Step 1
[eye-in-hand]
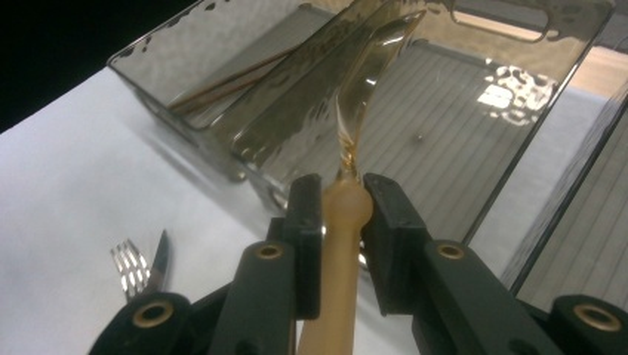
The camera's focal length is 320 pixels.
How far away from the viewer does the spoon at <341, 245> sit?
88 millimetres
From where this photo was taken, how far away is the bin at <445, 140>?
280 millimetres
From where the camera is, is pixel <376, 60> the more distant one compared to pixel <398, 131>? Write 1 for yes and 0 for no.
0
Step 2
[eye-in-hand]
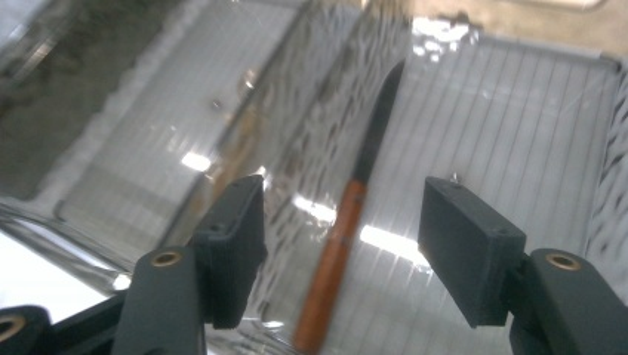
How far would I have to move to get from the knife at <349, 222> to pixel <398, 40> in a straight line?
148 millimetres
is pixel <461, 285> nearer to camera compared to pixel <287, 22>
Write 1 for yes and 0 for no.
1
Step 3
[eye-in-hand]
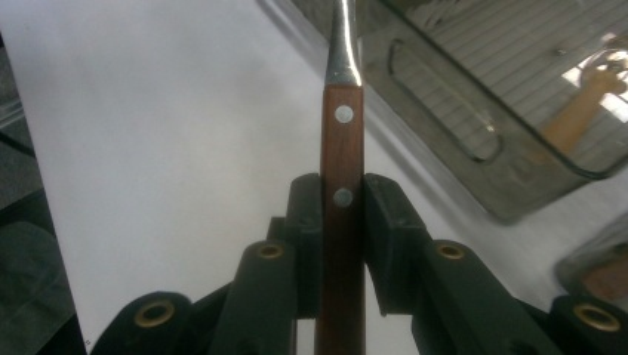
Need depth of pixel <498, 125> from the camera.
147 millimetres
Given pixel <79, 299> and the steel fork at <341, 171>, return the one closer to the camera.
the steel fork at <341, 171>
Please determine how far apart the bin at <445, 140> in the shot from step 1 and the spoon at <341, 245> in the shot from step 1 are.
225 millimetres
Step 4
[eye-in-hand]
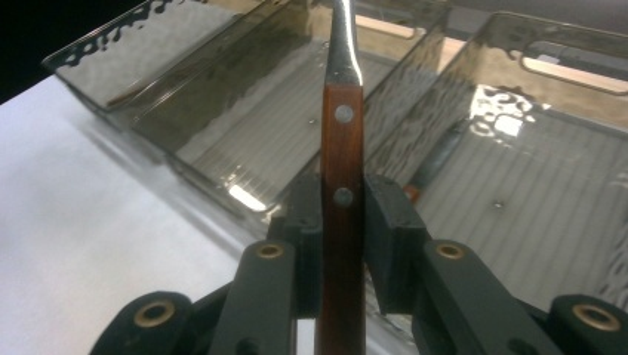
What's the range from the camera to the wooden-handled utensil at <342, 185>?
86 millimetres
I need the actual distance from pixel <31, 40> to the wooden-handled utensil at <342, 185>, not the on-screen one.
908 millimetres
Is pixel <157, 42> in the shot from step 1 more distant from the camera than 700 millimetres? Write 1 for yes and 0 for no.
0
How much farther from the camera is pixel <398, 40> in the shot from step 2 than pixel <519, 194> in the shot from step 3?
86 millimetres
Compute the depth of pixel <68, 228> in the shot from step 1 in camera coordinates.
293 millimetres
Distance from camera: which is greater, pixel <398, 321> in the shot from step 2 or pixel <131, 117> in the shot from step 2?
pixel <131, 117> in the shot from step 2
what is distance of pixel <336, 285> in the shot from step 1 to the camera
80 millimetres
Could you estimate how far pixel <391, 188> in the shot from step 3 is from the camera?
84 millimetres
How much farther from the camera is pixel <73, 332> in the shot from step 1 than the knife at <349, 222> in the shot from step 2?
40 millimetres
